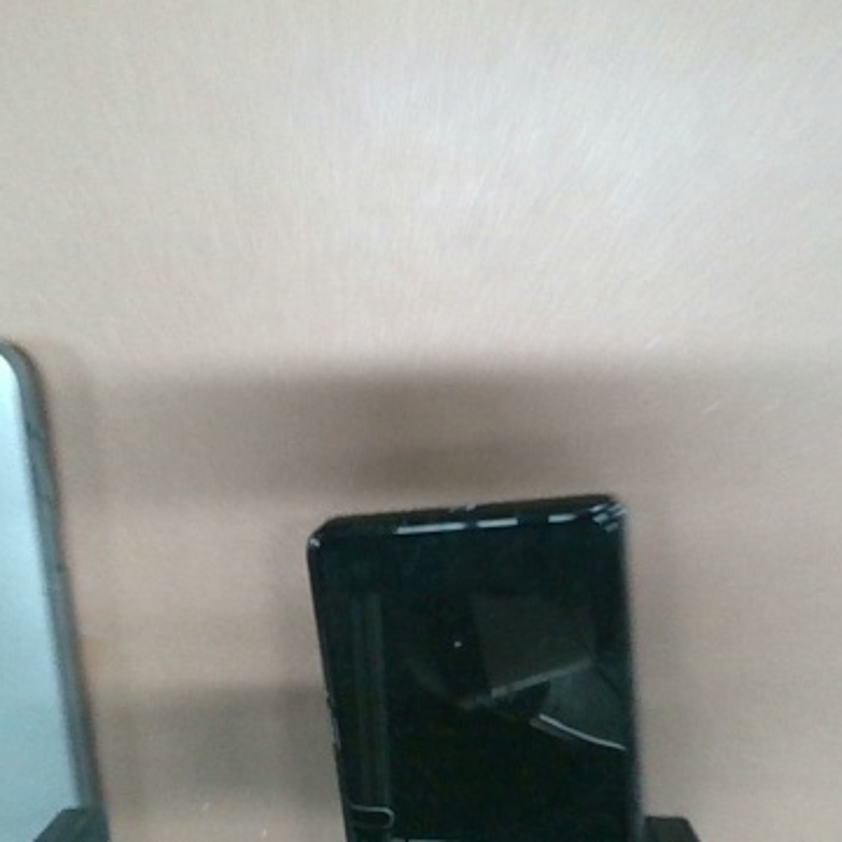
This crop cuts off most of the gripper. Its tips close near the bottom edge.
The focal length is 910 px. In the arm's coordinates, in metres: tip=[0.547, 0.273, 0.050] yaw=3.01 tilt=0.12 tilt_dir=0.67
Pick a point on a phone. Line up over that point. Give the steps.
Phone: at (486, 740)
Spot straight below the gripper: (408, 741)
Error right in the image ≈ 0.017 m
Error up in the image ≈ 0.001 m
Image right, in the arm's axes = (cos(yaw), sin(yaw)) = (cos(3.01), sin(3.01)) = (-0.991, 0.131)
Image up, in the arm's axes = (-sin(yaw), cos(yaw)) = (-0.131, -0.991)
Move = error right * image right + error up * image up = 0.017 * (-0.991, 0.131) + 0.001 * (-0.131, -0.991) = (-0.017, 0.001) m
Target = tip + move = (0.547, 0.273) + (-0.017, 0.001) = (0.530, 0.274) m
Length of the move = sqrt((-0.017)^2 + 0.001^2) = 0.017 m
Lined up before the move (within 0.02 m)? 0.017 < 0.02, so yes
